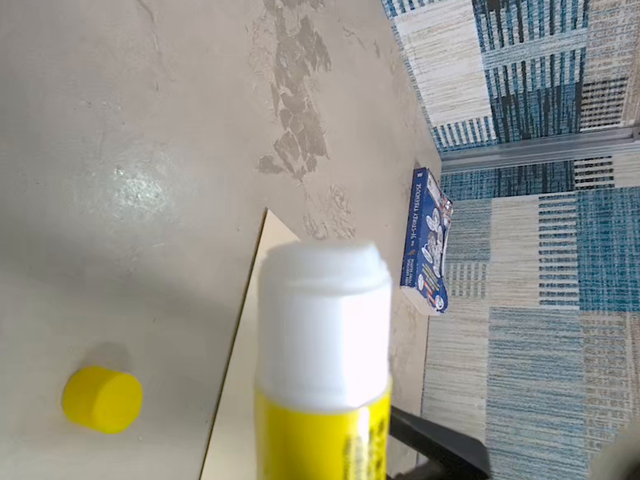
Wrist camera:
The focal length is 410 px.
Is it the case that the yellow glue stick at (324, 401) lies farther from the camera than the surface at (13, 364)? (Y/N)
N
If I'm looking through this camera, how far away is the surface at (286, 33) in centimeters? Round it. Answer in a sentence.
That's 36 cm.
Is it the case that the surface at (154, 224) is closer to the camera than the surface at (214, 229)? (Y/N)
Y
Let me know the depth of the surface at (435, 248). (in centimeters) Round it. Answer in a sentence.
The camera is 70 cm from the surface at (435, 248).
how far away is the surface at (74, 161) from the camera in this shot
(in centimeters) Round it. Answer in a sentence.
The depth is 20 cm.
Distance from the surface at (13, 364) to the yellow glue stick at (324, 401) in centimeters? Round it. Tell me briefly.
17 cm
